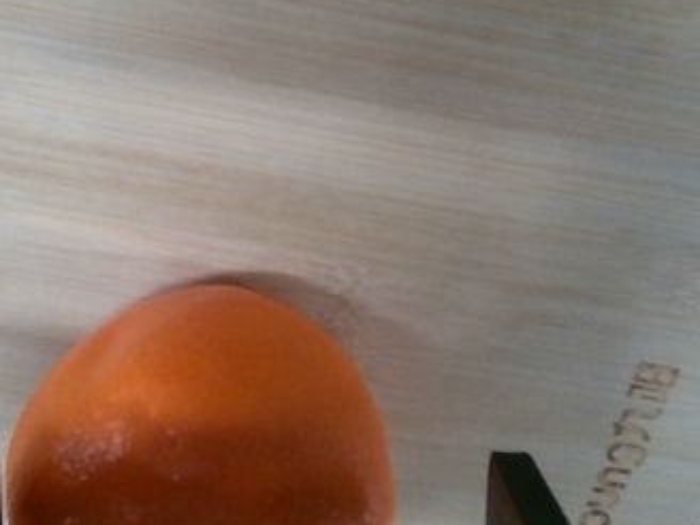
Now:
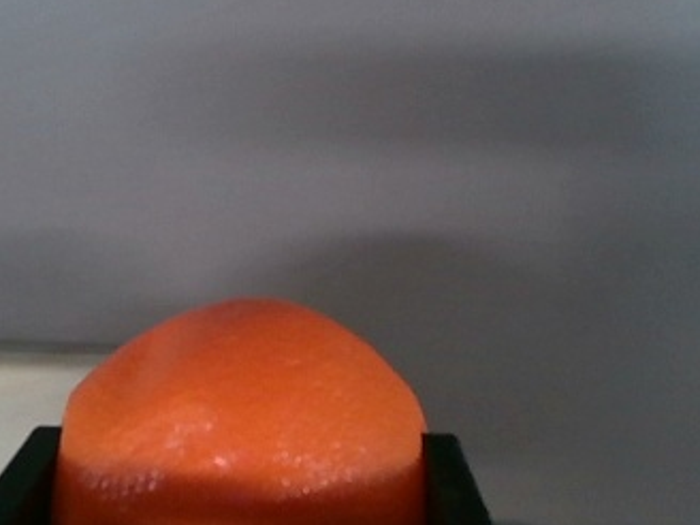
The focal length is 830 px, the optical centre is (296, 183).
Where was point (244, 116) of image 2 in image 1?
out of view
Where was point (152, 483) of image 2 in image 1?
moved
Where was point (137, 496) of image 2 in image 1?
moved
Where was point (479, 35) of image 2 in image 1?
out of view
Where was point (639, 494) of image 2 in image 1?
out of view
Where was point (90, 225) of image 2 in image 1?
out of view
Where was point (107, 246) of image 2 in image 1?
out of view
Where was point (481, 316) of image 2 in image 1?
out of view
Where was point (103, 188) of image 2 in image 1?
out of view
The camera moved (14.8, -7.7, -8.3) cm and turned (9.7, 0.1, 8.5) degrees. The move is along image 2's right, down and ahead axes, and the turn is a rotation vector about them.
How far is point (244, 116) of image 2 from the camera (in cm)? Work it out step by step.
In image 1: out of view, so can't triangulate
Depth by eye ≈ 24.5 cm
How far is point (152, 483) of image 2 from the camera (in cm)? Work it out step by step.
In image 1: it moved, so can't triangulate
Depth by eye ≈ 12.8 cm
